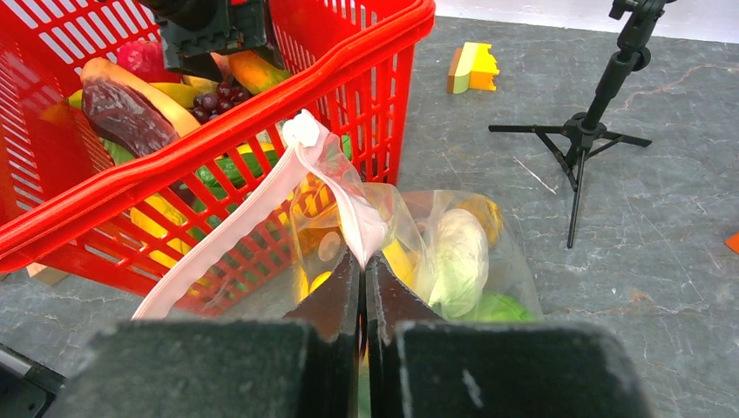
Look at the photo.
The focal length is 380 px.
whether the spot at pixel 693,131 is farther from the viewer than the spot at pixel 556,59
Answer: no
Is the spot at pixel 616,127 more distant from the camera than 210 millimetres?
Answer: yes
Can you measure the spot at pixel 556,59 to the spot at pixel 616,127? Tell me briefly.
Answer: Estimated: 151 millimetres.
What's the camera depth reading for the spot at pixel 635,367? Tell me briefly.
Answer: It's about 330 millimetres away.
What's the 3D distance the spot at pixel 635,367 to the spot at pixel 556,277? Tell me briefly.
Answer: I'd say 99 millimetres.
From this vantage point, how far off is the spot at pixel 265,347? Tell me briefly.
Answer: It's 33 millimetres away.
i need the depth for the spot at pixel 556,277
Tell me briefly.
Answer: Roughly 382 millimetres from the viewpoint.
